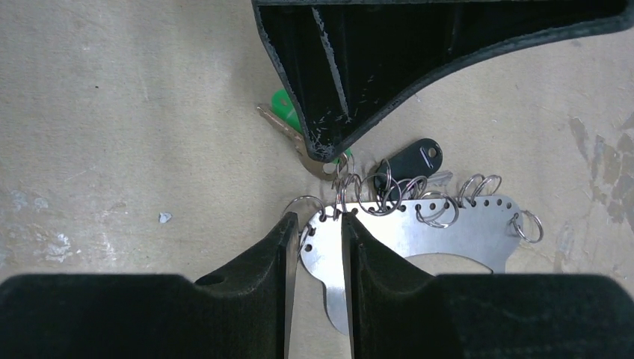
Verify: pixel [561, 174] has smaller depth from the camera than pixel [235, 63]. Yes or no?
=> no
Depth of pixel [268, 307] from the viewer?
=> Roughly 7.1 cm from the viewpoint.
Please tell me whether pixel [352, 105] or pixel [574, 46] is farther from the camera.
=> Pixel [574, 46], it's more distant.
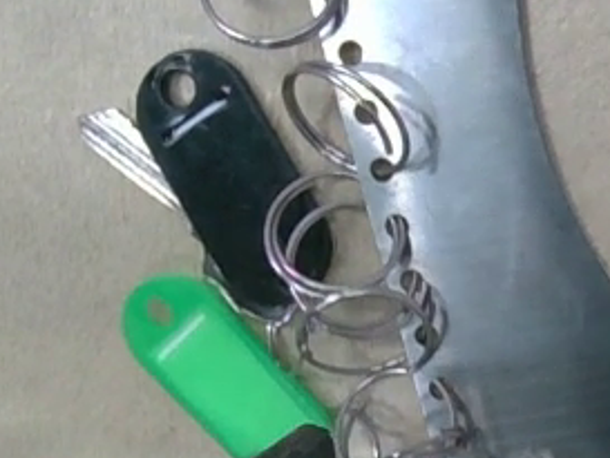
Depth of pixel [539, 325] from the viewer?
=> Roughly 16.5 cm from the viewpoint.
